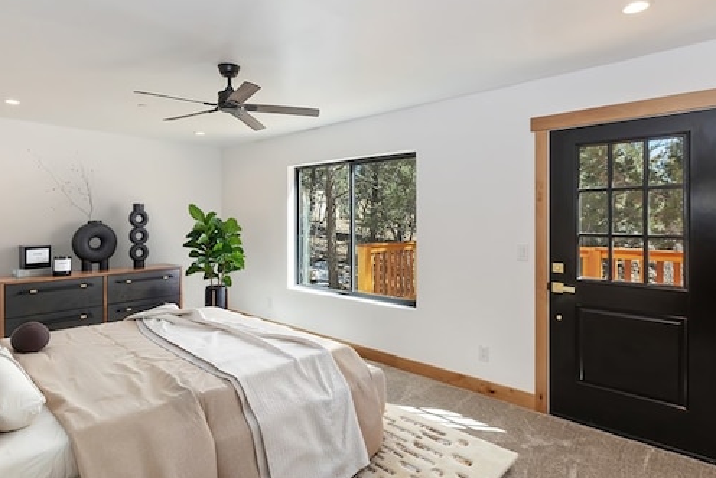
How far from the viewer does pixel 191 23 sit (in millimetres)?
2131

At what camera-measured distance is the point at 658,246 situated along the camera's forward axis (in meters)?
2.79

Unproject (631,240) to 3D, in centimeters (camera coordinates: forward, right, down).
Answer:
(288, 173, 0)

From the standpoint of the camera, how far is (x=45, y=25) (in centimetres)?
211

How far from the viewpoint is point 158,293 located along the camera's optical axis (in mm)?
4758

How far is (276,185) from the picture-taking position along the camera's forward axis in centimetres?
520

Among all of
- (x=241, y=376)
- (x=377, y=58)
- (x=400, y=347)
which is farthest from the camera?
(x=400, y=347)

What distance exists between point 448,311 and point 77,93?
347 cm

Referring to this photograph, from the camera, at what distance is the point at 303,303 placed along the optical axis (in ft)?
16.1

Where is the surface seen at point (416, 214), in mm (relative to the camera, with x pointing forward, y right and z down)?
(3949, 516, -225)

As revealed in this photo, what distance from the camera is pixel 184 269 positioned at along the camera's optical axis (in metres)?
5.54

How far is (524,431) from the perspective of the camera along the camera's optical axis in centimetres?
293

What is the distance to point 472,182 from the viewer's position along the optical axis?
3539 mm

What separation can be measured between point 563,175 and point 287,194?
3.01 metres

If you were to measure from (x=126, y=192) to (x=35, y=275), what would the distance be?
4.42ft

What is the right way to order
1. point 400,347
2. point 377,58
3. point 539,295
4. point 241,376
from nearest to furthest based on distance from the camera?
point 241,376 < point 377,58 < point 539,295 < point 400,347

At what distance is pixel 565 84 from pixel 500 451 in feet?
7.95

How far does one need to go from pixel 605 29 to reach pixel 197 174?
4.78 m

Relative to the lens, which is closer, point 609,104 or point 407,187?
point 609,104

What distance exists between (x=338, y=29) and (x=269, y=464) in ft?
6.98

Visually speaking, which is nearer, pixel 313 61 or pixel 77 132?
pixel 313 61

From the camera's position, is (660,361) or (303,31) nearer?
(303,31)

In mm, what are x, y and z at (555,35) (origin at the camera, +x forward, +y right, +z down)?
(2401, 1065, -1110)
